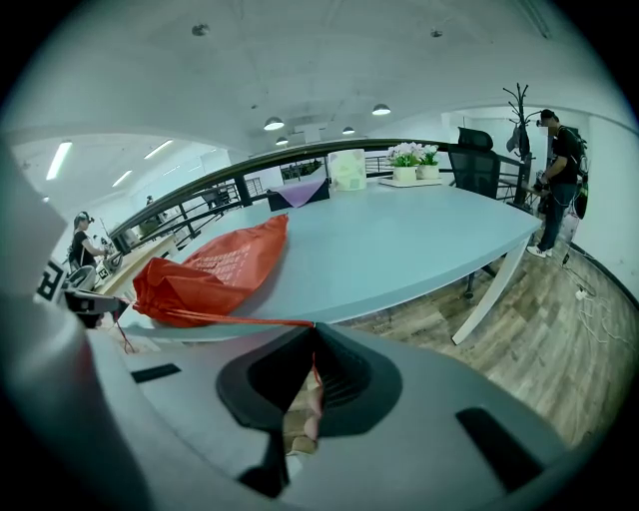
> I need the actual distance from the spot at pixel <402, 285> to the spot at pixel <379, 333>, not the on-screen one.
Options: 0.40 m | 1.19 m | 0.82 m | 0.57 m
0.82 m
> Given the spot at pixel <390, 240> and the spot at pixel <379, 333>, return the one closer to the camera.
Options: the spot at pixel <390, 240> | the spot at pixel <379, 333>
the spot at pixel <390, 240>
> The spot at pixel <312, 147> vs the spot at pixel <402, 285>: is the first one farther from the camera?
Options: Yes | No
Yes
